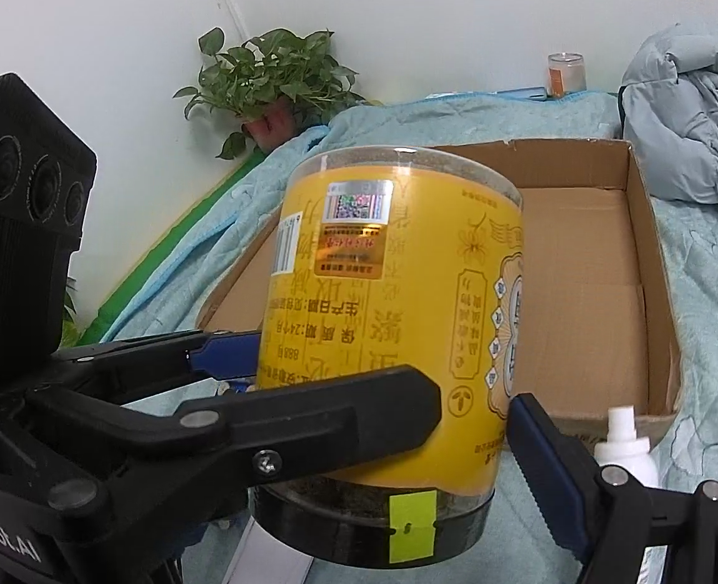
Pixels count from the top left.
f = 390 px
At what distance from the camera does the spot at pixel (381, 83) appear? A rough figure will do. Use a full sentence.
The camera sees the spot at pixel (381, 83) at a depth of 35 inches.
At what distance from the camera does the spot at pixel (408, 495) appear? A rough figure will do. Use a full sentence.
The camera sees the spot at pixel (408, 495) at a depth of 3 inches.
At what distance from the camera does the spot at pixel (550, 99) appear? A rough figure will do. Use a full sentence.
The camera sees the spot at pixel (550, 99) at a depth of 26 inches.
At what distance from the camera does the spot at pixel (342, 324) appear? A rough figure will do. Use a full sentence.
The camera sees the spot at pixel (342, 324) at a depth of 4 inches.
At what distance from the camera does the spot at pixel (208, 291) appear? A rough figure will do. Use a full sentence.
The camera sees the spot at pixel (208, 291) at a depth of 21 inches.
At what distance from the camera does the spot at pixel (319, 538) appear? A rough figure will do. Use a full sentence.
The camera sees the spot at pixel (319, 538) at a depth of 3 inches.
